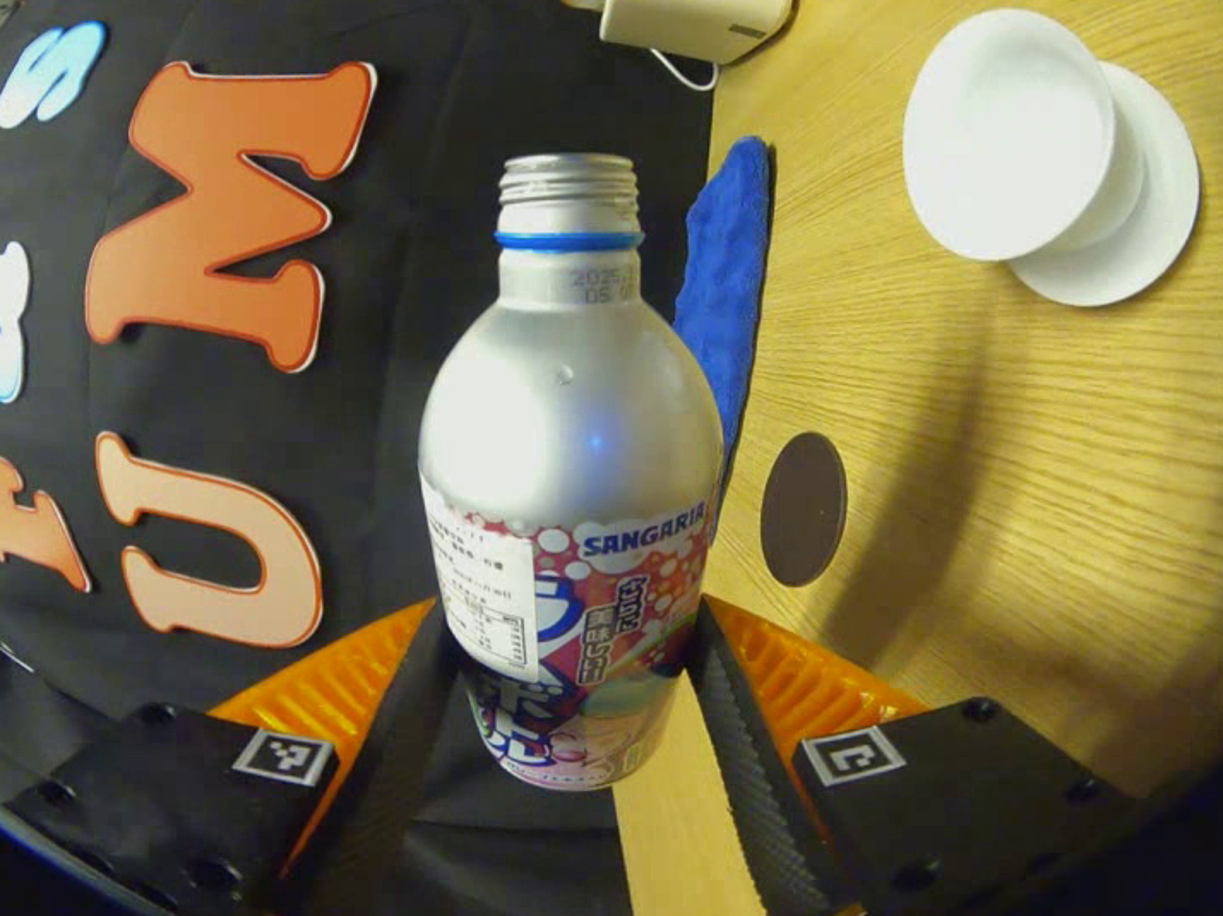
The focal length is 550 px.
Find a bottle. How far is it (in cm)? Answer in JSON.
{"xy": [571, 418], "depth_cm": 8.8}
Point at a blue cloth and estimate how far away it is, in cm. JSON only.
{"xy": [708, 267], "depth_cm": 45.7}
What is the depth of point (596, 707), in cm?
10.6
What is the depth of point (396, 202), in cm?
48.9
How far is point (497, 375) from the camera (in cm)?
9.2
